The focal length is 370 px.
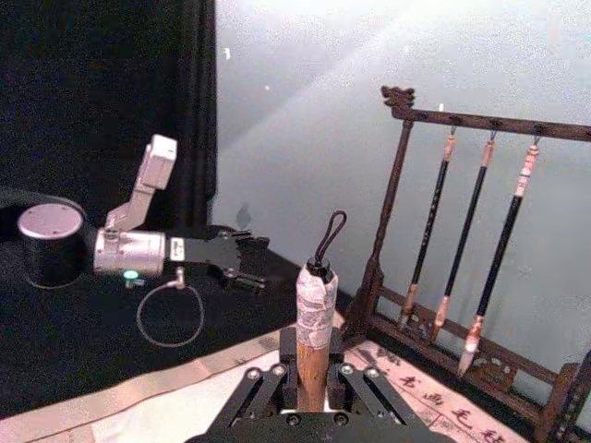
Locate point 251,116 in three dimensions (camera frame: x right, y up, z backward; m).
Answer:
(-0.104, 0.262, -0.905)

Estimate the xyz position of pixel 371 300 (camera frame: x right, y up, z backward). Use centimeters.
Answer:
(11.0, -11.1, -51.1)

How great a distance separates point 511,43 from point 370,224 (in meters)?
0.34

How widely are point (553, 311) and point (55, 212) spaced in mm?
616

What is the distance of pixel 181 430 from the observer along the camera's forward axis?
0.37 meters

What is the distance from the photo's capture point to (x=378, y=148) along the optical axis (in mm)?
638

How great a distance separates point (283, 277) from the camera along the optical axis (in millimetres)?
750

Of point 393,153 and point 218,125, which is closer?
point 393,153

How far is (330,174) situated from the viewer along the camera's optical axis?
729 mm

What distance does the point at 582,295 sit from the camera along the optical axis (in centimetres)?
43.9

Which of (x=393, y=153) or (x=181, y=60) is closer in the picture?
(x=393, y=153)

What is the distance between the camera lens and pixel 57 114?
83.2 centimetres

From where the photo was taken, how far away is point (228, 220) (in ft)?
3.39

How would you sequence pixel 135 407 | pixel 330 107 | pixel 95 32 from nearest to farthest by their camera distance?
pixel 135 407 < pixel 330 107 < pixel 95 32

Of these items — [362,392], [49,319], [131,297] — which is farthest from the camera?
[131,297]

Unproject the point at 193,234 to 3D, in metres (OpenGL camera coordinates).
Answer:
(-0.261, -0.034, -0.947)

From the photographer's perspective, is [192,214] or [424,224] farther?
[192,214]

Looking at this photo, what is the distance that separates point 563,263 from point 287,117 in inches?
22.61

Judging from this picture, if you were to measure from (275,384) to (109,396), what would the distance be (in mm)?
364

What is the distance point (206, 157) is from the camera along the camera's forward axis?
40.55 inches

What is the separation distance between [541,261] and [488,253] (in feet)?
0.22

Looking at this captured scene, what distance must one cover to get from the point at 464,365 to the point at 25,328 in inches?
22.35

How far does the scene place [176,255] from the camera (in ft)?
1.49
